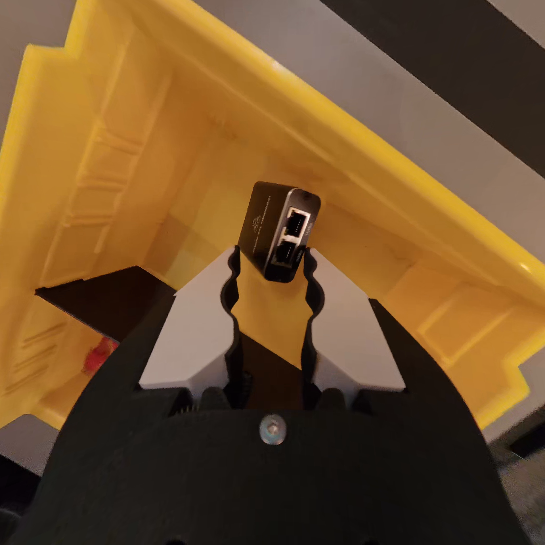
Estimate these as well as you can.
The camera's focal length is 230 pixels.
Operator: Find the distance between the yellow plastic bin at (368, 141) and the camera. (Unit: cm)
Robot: 7.0 centimeters
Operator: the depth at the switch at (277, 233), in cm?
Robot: 12.4 centimeters
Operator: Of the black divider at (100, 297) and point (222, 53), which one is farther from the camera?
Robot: the black divider at (100, 297)
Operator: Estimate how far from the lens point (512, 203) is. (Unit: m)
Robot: 0.159 meters
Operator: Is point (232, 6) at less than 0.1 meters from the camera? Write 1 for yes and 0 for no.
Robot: 0
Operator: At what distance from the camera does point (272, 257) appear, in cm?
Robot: 12.9 centimeters
